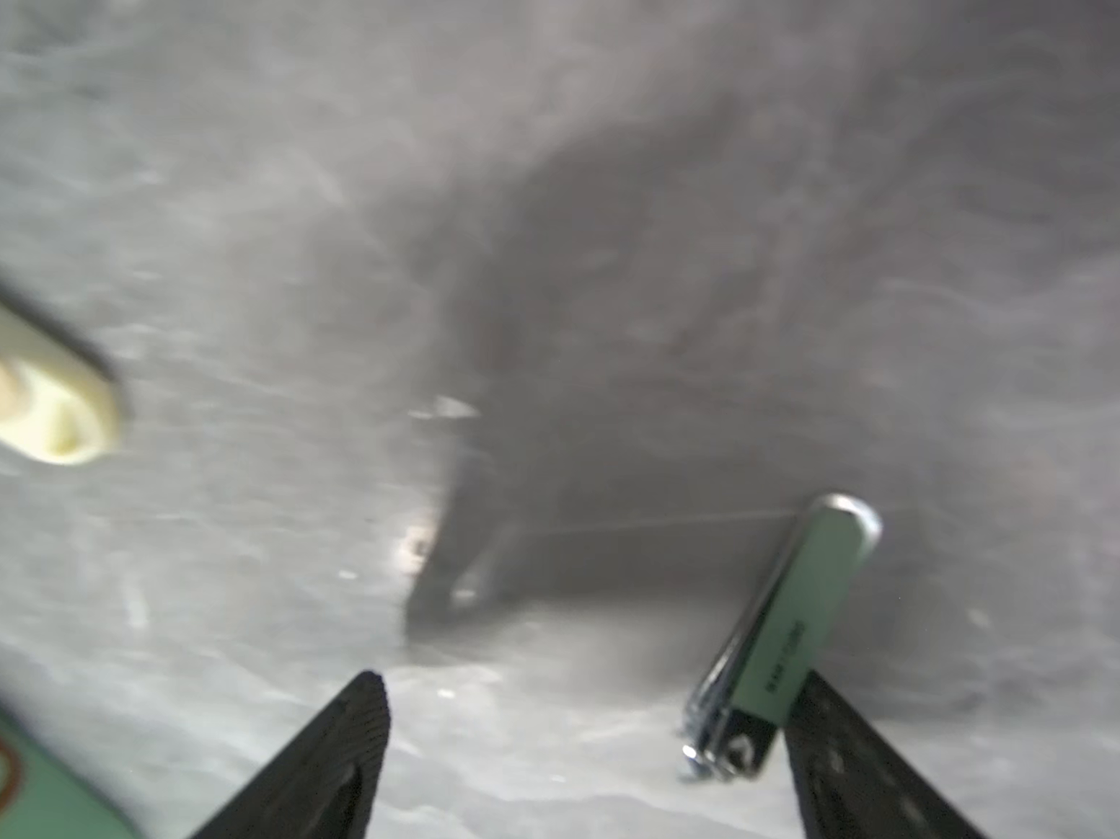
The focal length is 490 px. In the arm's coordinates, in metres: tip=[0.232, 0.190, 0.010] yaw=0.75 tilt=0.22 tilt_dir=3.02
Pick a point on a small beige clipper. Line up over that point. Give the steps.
Small beige clipper: pixel (60, 416)
Spot straight below the gripper: (562, 677)
Error right in the image ≈ -0.090 m
Error up in the image ≈ 0.052 m
Image right, in the arm's axes = (cos(yaw), sin(yaw)) = (cos(0.75), sin(0.75)) = (0.732, 0.682)
Image up, in the arm's axes = (-sin(yaw), cos(yaw)) = (-0.682, 0.732)
Move = error right × image right + error up × image up = -0.090 × (0.732, 0.682) + 0.052 × (-0.682, 0.732) = (-0.101, -0.023) m
Target = tip + move = (0.232, 0.190) + (-0.101, -0.023) = (0.131, 0.167) m
Distance to move = √((-0.101)² + (-0.023)²) = 0.104 m
Already lined up (within 0.02 m)? 0.104 ≥ 0.02, so no
